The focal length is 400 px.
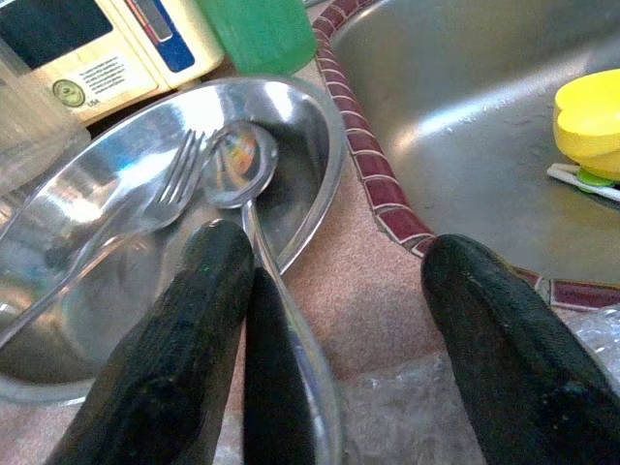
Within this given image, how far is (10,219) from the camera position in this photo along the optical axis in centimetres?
17.5

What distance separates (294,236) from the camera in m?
0.13

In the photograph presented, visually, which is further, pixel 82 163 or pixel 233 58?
pixel 233 58

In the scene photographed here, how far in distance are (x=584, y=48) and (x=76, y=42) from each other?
1.352ft

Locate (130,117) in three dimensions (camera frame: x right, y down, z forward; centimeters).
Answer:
(-9.9, -6.3, 20.8)

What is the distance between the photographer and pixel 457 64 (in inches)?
13.83

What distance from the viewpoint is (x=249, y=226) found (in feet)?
0.47

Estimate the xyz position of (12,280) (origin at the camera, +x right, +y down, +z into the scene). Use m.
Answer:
(-0.128, 0.019, 0.164)

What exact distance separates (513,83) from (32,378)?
417 mm

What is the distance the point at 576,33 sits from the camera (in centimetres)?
34.5

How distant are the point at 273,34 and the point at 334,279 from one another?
0.574 ft

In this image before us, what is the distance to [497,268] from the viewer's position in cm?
7.7

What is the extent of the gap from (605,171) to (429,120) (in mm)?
152

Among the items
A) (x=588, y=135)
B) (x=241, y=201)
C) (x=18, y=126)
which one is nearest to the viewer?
(x=241, y=201)

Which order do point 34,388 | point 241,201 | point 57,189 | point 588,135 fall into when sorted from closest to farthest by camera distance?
1. point 34,388
2. point 241,201
3. point 57,189
4. point 588,135

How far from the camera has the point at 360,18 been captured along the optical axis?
1.001 feet

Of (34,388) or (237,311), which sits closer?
(237,311)

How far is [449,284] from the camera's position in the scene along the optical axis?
89mm

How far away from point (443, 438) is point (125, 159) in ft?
0.66

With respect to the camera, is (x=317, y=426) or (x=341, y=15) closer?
(x=317, y=426)

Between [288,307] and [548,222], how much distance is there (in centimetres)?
26.9

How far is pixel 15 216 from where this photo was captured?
0.18 metres

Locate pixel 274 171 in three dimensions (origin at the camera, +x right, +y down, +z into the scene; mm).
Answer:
(-17, -27, 171)
